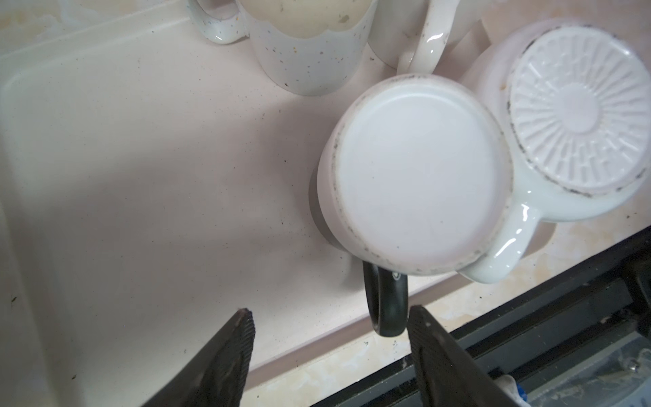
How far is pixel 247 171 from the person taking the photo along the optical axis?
0.581 ft

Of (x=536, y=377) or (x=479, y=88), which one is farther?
(x=536, y=377)

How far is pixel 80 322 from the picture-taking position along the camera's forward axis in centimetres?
16.2

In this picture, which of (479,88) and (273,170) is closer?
(479,88)

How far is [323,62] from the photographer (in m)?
0.144

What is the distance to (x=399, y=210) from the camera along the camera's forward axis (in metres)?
0.079

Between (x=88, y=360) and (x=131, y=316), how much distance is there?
0.123 ft

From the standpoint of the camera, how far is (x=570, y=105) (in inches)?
4.01

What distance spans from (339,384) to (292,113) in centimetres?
19.9

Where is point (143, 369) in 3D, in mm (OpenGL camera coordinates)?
(-133, -117, -162)

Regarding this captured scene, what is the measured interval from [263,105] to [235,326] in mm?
150

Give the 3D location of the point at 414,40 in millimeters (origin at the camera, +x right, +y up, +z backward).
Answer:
(58, 97, -155)

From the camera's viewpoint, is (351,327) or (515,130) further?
(351,327)

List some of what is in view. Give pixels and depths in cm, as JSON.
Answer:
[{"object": "black handle", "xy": [385, 302], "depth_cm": 11.5}, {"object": "mug", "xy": [418, 176], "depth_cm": 8.1}]

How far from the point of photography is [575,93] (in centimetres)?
10.2

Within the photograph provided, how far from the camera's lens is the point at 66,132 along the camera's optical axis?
0.171 meters

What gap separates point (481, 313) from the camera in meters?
0.183

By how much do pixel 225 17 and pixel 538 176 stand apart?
233 mm
